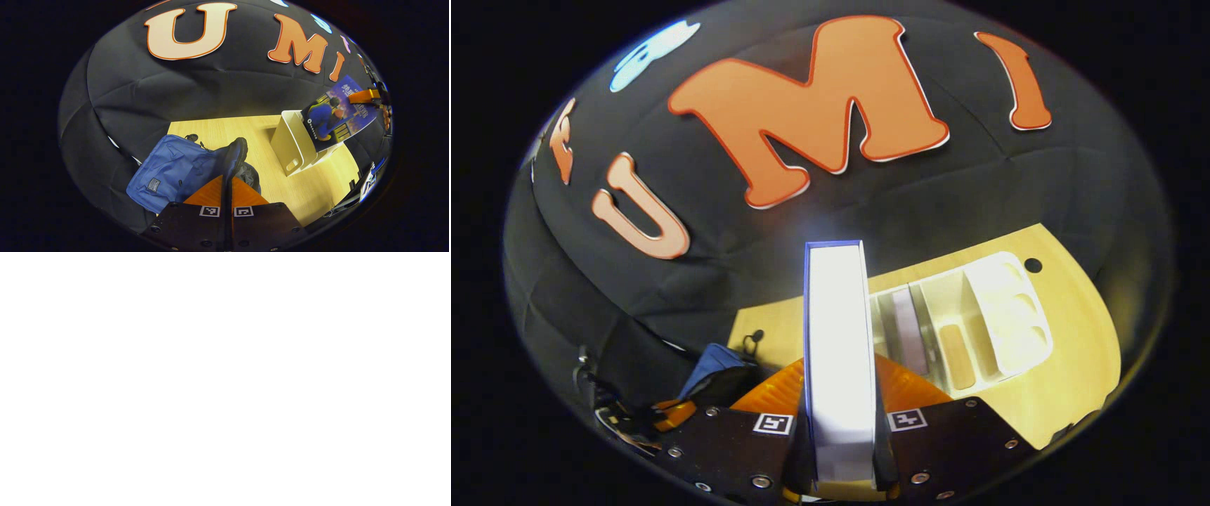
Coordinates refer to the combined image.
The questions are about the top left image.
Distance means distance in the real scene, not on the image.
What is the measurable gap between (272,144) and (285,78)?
0.363 metres

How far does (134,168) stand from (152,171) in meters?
0.445

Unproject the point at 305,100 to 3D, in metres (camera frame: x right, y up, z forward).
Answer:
(0.536, 0.221, 0.569)

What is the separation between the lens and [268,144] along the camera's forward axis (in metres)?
0.512

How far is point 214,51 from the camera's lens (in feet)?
0.972

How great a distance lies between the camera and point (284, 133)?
0.402 metres

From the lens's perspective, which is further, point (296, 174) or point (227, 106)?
point (227, 106)

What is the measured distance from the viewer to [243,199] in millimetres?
81

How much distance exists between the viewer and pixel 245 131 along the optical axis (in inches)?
22.62

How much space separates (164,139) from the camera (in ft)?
1.230

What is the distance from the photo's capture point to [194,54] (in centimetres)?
29.5

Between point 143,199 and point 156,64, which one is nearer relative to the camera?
point 143,199

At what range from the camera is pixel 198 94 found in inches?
18.23

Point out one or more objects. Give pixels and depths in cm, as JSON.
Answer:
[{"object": "schoolbag", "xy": [175, 170], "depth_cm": 30.4}]

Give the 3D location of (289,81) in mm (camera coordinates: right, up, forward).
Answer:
(323, 266, 439)

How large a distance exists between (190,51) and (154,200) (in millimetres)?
537

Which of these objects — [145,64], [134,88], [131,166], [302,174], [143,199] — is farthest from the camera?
[131,166]

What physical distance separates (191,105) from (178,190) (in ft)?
1.385
